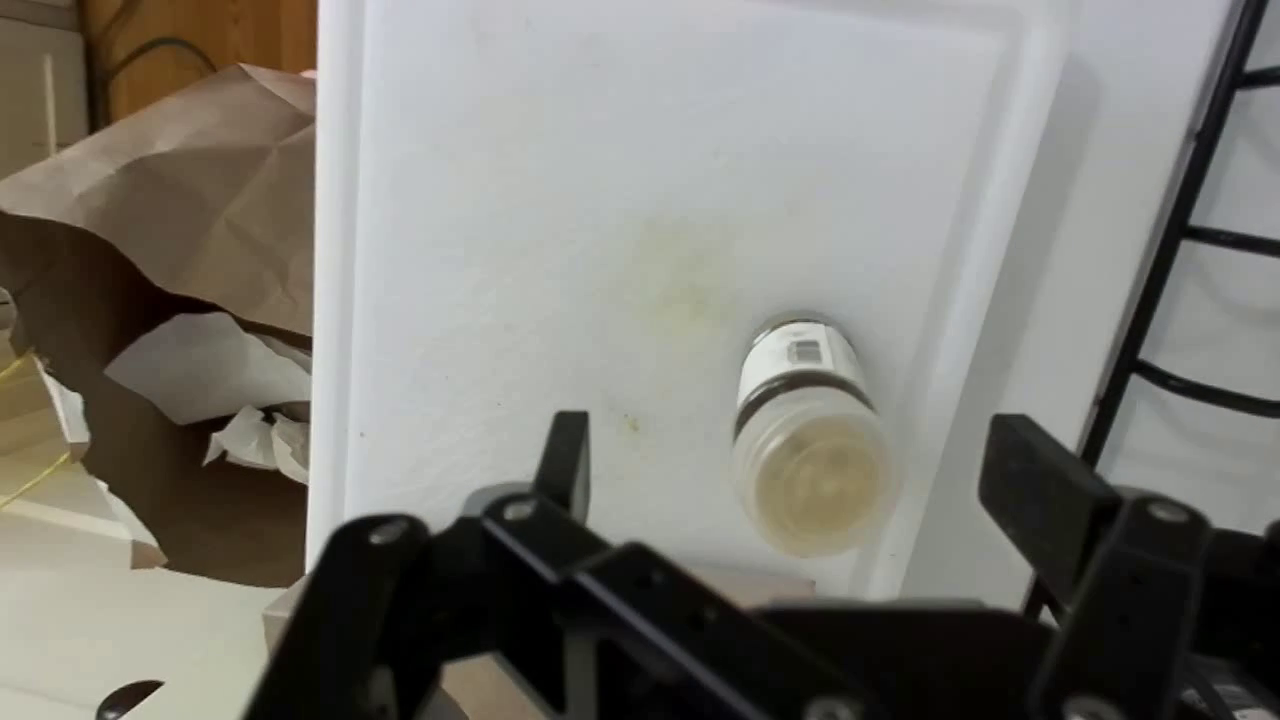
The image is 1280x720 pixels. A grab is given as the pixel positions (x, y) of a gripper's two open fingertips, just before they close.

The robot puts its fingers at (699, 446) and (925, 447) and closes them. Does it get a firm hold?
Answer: Yes

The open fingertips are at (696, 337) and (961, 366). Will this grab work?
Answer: No

